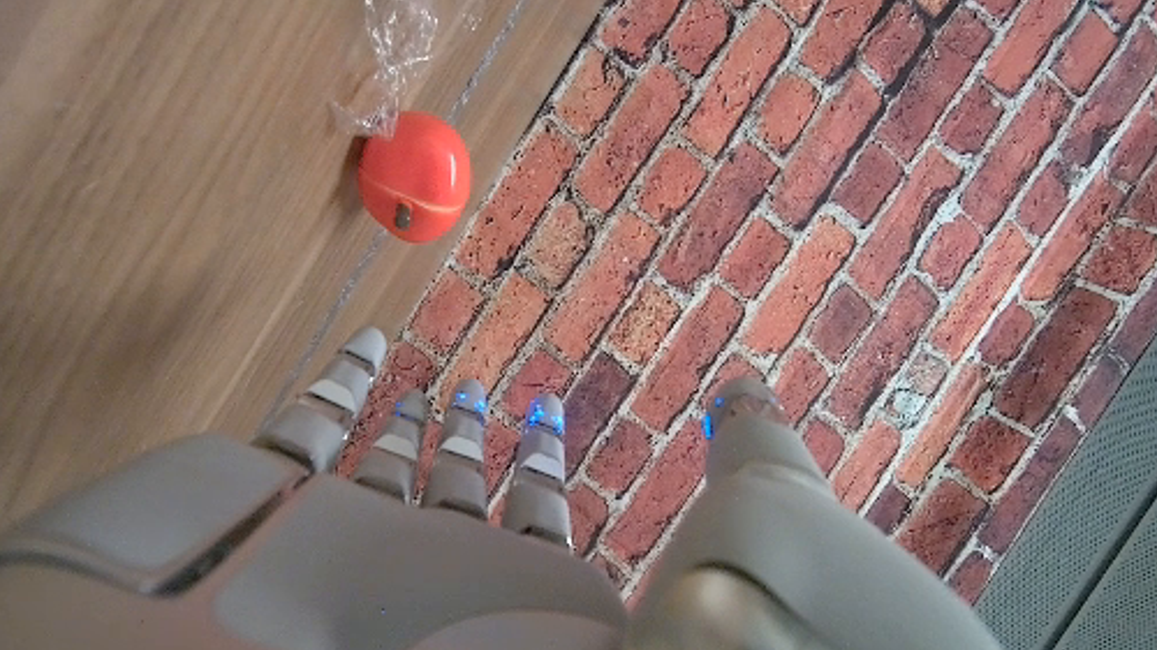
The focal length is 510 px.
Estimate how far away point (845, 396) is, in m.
0.662
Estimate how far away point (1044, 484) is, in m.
0.664
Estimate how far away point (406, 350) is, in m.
0.624
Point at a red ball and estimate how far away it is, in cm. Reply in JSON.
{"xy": [413, 163], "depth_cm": 24.6}
